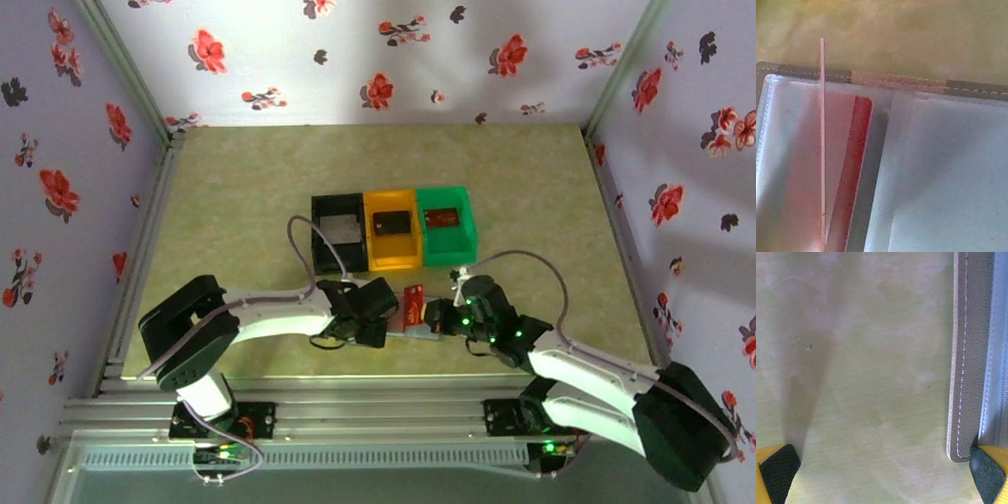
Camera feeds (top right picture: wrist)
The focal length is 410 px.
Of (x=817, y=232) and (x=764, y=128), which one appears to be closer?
(x=817, y=232)

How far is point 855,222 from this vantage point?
0.495 feet

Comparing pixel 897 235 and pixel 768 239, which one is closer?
pixel 897 235

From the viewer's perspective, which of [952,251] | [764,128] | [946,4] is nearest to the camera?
[952,251]

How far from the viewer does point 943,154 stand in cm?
13.7

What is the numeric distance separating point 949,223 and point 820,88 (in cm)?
7.3

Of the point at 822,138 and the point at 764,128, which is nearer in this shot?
the point at 822,138

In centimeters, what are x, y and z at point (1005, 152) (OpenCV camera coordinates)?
(3.5, 0.8, 12.7)

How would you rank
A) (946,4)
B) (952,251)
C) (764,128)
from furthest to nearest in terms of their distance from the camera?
(764,128) → (946,4) → (952,251)

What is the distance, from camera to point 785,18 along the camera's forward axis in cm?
20.0

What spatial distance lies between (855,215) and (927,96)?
5.0cm

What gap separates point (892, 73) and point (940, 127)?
3.5cm

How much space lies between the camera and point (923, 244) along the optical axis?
13.6 cm

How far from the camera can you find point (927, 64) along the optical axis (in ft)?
0.51

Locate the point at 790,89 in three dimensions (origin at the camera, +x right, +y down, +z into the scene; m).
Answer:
(-0.040, -0.016, 0.177)

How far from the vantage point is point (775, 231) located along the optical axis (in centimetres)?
17.1

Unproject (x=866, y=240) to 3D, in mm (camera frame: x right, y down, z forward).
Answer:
(-6, 41, 148)

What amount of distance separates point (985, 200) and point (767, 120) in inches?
4.02

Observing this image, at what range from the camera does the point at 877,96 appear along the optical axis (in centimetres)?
15.4

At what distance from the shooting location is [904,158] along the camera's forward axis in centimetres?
14.4

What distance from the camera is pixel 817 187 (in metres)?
0.16

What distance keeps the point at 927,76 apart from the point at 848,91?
0.100 feet

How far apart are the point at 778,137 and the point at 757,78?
0.04 m
